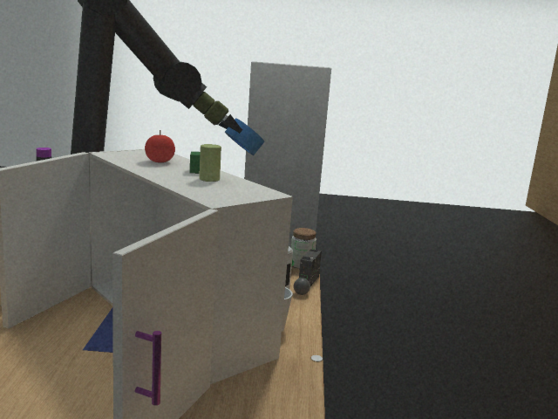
[request] What depth does the camera see the cylinder at pixel [210, 162] at? Round it.
[reply] Somewhere near 1.0m.
[request] So how far away from us is the ball at pixel [302, 286] in this picture? Round it.
[reply] Maybe 1.3m.
[request] How far back from the lens is the jar at pixel [302, 243]? Round it.
[reply] About 1.5m.
